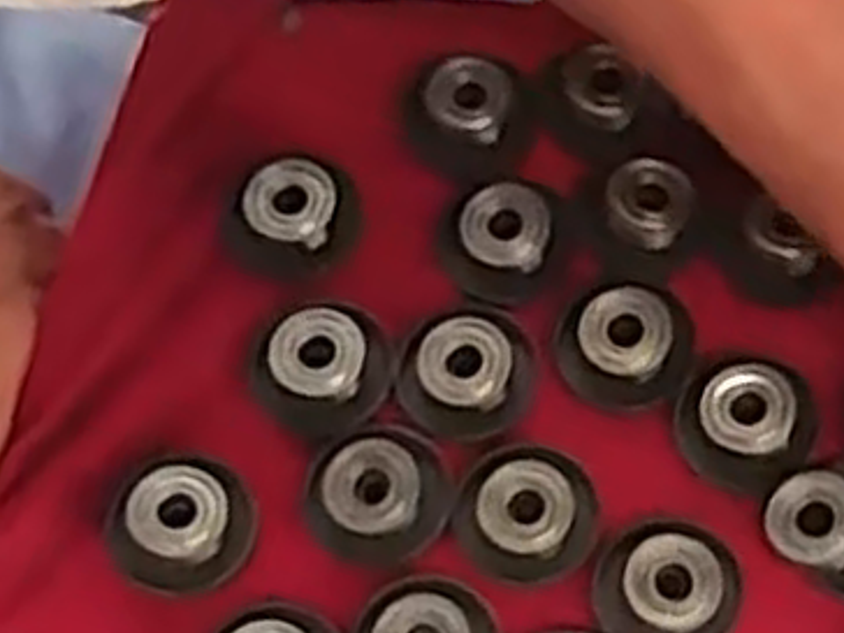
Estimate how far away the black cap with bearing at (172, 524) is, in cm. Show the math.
Edge pixels: (105, 524), (256, 524)
True size ≈ 3.4 cm
Size in pixels = 256 - 105 = 151 px
Focal length ≈ 1580 px
Depth = focal length × true size / size in pixels = 1580 × 3.4 / 151 = 35.6 cm
